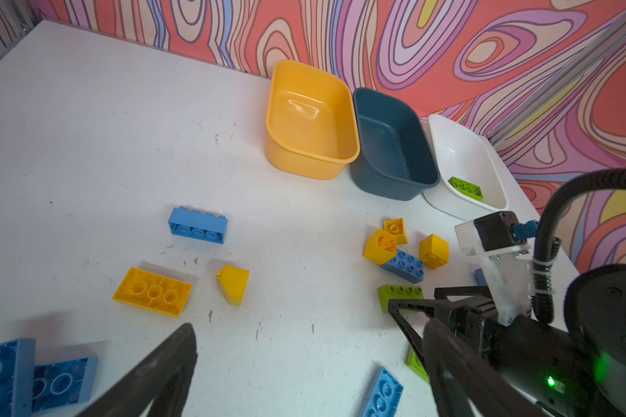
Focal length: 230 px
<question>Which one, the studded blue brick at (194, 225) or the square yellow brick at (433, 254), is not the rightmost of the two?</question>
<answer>the studded blue brick</answer>
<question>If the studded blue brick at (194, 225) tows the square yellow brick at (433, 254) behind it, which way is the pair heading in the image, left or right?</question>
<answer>left</answer>
